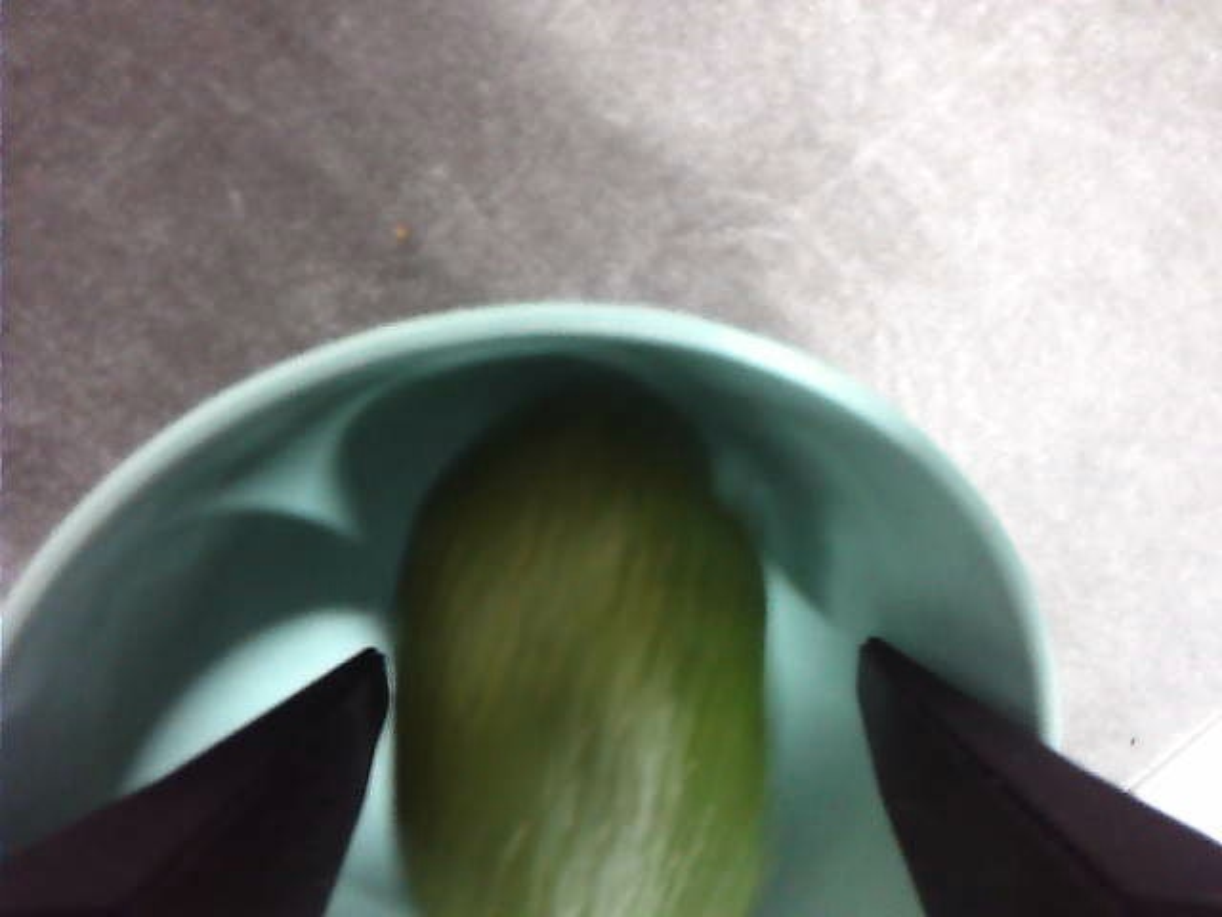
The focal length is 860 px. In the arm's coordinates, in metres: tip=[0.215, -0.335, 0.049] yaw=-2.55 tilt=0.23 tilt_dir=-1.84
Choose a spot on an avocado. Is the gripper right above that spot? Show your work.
Avocado: at (583, 669)
Spot straight below the gripper: (632, 667)
Error right in the image ≈ -0.010 m
Error up in the image ≈ 0.012 m
Image right, in the arm's axes = (cos(yaw), sin(yaw)) = (cos(-2.55), sin(-2.55)) = (-0.830, -0.558)
Image up, in the arm's axes = (-sin(yaw), cos(yaw)) = (0.558, -0.830)
Move = error right × image right + error up × image up = -0.010 × (-0.830, -0.558) + 0.012 × (0.558, -0.830) = (0.015, -0.004) m
New position = tip + move = (0.215, -0.335) + (0.015, -0.004) = (0.230, -0.339) m
Length of the move = √(0.015² + (-0.004)²) = 0.016 m
Lined up (within 0.02 m)? 0.016 < 0.02, so yes
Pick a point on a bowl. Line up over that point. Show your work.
Bowl: at (860, 461)
Spot straight below the gripper: (632, 667)
Error right in the image ≈ 0.034 m
Error up in the image ≈ 0.029 m
Image right, in the arm's axes = (cos(yaw), sin(yaw)) = (cos(-2.55), sin(-2.55)) = (-0.830, -0.558)
Image up, in the arm's axes = (-sin(yaw), cos(yaw)) = (0.558, -0.830)
Move = error right × image right + error up × image up = 0.034 × (-0.830, -0.558) + 0.029 × (0.558, -0.830) = (-0.012, -0.043) m
New position = tip + move = (0.215, -0.335) + (-0.012, -0.043) = (0.203, -0.378) m
Length of the move = √((-0.012)² + (-0.043)²) = 0.045 m
Lined up before the move (within 0.02 m)? 0.045 ≥ 0.02, so no
